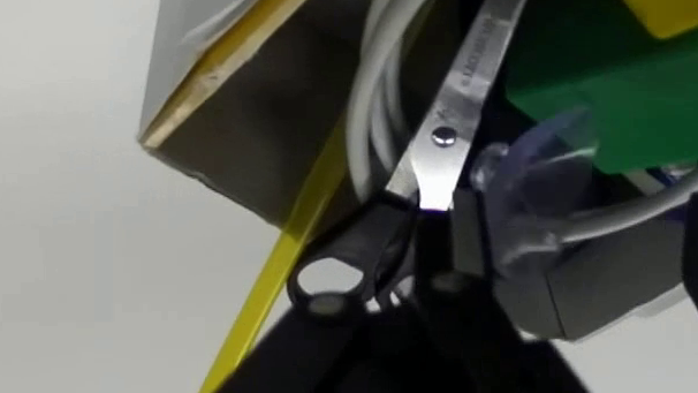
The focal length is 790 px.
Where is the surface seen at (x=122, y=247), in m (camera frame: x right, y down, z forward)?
(-0.103, 0.023, 0.379)

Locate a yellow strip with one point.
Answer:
(272, 285)

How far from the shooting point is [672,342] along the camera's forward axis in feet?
1.625

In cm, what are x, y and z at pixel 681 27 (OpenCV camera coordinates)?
(5.5, -2.8, 12.4)

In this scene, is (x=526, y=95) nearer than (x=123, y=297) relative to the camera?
Yes

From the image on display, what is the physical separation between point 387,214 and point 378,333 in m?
0.093

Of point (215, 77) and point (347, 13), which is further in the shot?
point (347, 13)

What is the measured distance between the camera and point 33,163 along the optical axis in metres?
0.333

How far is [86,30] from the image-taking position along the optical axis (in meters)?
0.285

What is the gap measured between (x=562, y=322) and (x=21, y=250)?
24.3cm

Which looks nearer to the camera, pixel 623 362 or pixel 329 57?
pixel 329 57

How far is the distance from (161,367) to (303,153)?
269 millimetres

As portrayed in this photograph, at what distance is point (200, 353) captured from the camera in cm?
45.5

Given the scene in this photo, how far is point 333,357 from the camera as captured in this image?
0.357ft

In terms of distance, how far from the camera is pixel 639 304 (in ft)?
0.875

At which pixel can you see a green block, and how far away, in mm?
(675, 90), 164 mm

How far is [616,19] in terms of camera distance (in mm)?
161

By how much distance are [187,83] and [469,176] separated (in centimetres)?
7.3

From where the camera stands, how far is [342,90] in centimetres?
26.8
